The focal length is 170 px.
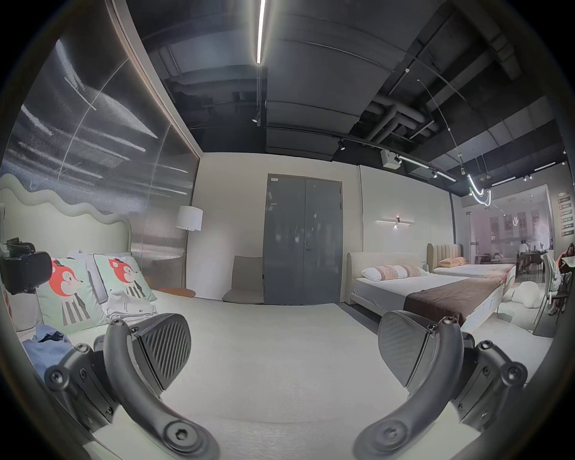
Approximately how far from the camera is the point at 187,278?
258.9cm

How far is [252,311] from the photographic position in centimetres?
107.8

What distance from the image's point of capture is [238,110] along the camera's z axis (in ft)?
9.490

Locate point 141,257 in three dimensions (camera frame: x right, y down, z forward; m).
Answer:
(-1.643, 0.293, 1.437)

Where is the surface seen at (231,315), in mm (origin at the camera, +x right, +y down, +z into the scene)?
(-365, 545, 973)

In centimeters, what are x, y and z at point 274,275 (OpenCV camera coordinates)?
(-22.9, 74.8, 282.1)

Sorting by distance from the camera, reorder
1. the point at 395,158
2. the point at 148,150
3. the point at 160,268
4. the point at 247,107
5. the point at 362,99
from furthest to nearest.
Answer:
the point at 247,107
the point at 395,158
the point at 160,268
the point at 362,99
the point at 148,150

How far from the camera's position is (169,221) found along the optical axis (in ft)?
6.818

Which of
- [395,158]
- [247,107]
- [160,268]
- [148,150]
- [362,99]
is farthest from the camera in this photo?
[247,107]

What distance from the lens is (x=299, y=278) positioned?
2.873 metres

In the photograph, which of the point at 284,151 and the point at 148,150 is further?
the point at 284,151

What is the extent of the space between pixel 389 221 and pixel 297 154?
2.314m

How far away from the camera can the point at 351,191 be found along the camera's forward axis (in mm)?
3162

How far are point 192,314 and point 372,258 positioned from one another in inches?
114.06

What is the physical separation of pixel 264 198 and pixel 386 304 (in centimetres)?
248.6

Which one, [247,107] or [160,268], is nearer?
[160,268]

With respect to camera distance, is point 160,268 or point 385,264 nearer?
point 160,268

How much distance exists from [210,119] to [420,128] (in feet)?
14.840

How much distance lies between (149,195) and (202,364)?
194.6 cm

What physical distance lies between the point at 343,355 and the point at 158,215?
2.363m

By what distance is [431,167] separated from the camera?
2.541m

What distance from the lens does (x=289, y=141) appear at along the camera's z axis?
268.1 centimetres

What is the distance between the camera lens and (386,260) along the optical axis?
2.848m
